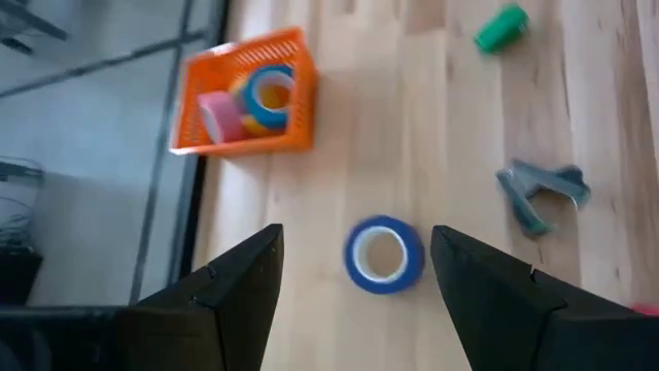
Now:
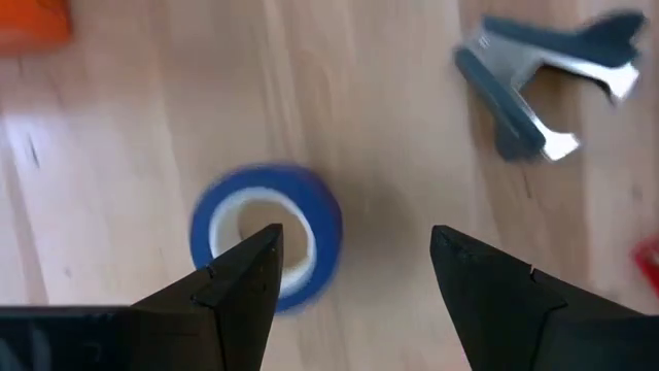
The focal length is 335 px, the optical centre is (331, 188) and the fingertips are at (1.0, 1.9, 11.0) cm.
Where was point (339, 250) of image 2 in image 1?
[423, 269]
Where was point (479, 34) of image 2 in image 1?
[509, 167]
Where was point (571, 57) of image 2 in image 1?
[553, 184]
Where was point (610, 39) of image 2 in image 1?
[572, 178]
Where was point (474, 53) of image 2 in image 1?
[505, 176]
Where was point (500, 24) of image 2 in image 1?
[520, 164]
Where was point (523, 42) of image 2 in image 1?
[530, 174]
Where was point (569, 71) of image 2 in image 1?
[554, 191]
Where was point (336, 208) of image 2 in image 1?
[421, 245]
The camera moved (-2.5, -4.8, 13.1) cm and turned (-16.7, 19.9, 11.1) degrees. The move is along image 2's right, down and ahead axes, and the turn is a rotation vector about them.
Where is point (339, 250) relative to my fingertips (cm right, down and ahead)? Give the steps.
Match in image 1: (423, 269)
Lens distortion: small
With the camera's turn undone = (423, 269) rotated by (16.7, -19.9, -11.1) degrees = (307, 161)
Shift in y = 161 - 250 = -89 px
Pixels from centre = 161 - 188 = -27 px
Depth = (focal length · move down - pixels from centre · move ahead) / shift = (335 · (-4.8) - (-27) · 13.1) / (-89) = (-1608 - (-353.7)) / (-89) = -1254.3 / (-89) = 14.1 cm
Right of the camera = (x - centre x) · depth / focal length = (339 - 331) · 14.1 / 335 = 0.3 cm
Down from the camera = (y - centre y) · depth / focal length = (250 - 188) · 14.1 / 335 = 2.6 cm
From the fingertips = (right, down, depth) - fingertips = (0.3, 2.6, 14.1) - (1.0, 1.9, 11.0) = (-0.7, 0.7, 3.1) cm
Between the fingers? no
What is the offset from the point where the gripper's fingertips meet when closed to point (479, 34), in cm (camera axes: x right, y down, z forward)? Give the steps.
Match in image 1: (509, 167)
Lens distortion: small
With the camera's turn undone = (509, 167) rotated by (16.7, -19.9, -11.1) degrees = (370, 49)
Shift in x = 370 - 479 = -109 px
Pixels from centre = 370 - 331 = 39 px
Depth = (focal length · move right - pixels from centre · move ahead) / shift = (335 · (-2.5) - 39 · 13.1) / (-109) = (-837.5 - 510.9) / (-109) = -1348.4 / (-109) = 12.4 cm
Right of the camera = (x - centre x) · depth / focal length = (479 - 331) · 12.4 / 335 = 5.5 cm
Down from the camera = (y - centre y) · depth / focal length = (34 - 188) · 12.4 / 335 = -5.7 cm
From the fingertips = (right, down, depth) - fingertips = (5.5, -5.7, 12.4) - (1.0, 1.9, 11.0) = (4.5, -7.6, 1.4) cm
Between the fingers? no
